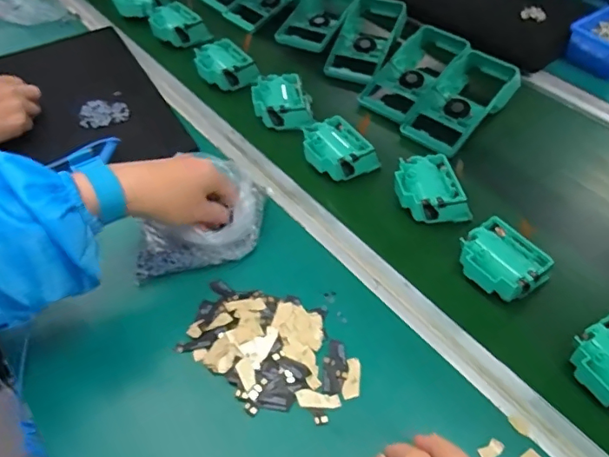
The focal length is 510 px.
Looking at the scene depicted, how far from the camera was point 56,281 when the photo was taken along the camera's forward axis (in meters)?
0.40

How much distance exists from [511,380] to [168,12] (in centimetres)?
74.7

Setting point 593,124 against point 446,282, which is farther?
point 593,124

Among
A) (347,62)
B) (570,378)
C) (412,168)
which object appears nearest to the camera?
(570,378)

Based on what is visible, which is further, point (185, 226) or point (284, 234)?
point (284, 234)

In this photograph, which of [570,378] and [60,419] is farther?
[60,419]

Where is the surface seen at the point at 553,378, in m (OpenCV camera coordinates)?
(0.224, 0.135, 0.453)

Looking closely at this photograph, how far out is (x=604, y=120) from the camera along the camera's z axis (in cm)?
71.4

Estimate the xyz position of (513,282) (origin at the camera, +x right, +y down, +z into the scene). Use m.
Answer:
(0.196, 0.051, 0.473)

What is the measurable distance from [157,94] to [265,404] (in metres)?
0.47

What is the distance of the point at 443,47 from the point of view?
2.645 ft

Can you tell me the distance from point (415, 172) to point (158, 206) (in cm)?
28.1

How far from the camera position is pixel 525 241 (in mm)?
500

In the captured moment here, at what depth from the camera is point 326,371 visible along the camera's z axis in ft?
1.47

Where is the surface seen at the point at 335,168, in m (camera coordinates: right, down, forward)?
(0.036, -0.069, 0.588)

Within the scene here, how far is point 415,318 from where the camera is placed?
481mm

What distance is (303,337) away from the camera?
46.2 cm

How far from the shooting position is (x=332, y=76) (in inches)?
30.13

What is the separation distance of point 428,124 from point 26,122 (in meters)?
0.50

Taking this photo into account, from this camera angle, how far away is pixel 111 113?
68.0 cm

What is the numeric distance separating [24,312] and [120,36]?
0.56 meters

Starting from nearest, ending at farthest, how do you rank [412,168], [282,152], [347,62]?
[412,168], [282,152], [347,62]

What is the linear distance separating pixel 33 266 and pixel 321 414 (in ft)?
0.83
